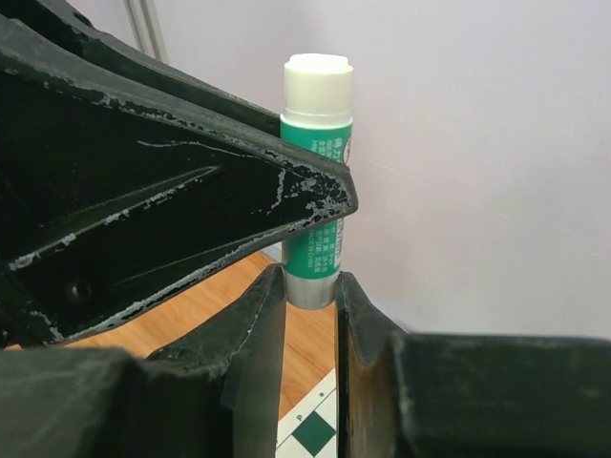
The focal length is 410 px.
**Question:** what depth is the point at (307,394) at
In mm, please. Leave out the unit.
**Answer:** 499

**Question:** Estimate how far from the lens the point at (418,52) is. In mm, please. Leave out the unit.
**Answer:** 356

**Question:** does the point at (54,38) exceed 60 mm in distance from the camera
**Answer:** yes

**Question:** Let me check the distance from the point at (265,311) to the point at (54,38). In mm, please. Leave out the unit.
**Answer:** 87

**Question:** 49 mm — is the point at (238,335) closer than that to the camera?
**Answer:** no

**Question:** How far off is the point at (265,311) from whoever took this picture? In mm, please. Leave out the unit.
**Answer:** 104

**Question:** What distance is the point at (35,342) from the camera at? In mm, please. Leave out the unit.
**Answer:** 96

